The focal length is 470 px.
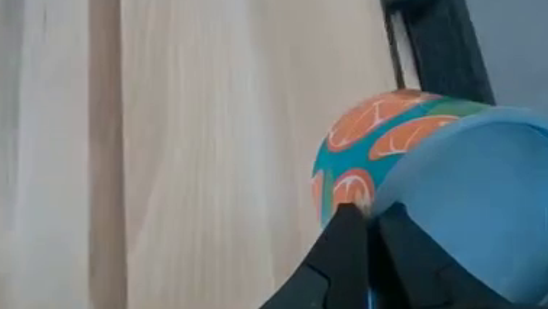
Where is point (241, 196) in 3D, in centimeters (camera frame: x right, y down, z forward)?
(-2.1, 2.8, 31.7)

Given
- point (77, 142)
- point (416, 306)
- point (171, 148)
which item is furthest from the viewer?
point (77, 142)

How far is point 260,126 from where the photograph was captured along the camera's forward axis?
0.335 metres

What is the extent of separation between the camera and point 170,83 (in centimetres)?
32.9

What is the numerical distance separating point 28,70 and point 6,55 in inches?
0.73

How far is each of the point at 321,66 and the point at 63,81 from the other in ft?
0.632

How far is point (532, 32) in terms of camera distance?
146.6 centimetres

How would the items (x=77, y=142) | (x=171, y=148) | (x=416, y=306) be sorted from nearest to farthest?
(x=416, y=306) → (x=171, y=148) → (x=77, y=142)

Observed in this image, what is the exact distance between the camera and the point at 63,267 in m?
0.322

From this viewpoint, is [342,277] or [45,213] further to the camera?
[45,213]

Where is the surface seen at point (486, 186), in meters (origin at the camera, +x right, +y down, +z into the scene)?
(0.057, 0.009, 0.122)

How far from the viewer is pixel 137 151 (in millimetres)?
311

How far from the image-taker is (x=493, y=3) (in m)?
1.459

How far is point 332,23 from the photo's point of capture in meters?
0.375

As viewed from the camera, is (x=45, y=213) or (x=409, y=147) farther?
(x=45, y=213)

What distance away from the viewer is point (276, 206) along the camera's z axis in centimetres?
32.1

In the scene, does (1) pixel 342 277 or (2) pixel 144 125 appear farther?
(2) pixel 144 125

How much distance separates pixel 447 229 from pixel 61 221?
0.283m

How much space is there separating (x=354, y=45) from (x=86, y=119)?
8.34 inches

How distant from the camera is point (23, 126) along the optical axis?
343 mm

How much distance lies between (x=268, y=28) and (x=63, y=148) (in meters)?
0.173

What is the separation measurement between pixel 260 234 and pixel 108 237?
10.7 centimetres

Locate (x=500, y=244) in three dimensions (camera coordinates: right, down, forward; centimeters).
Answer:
(6.2, 2.5, 12.5)
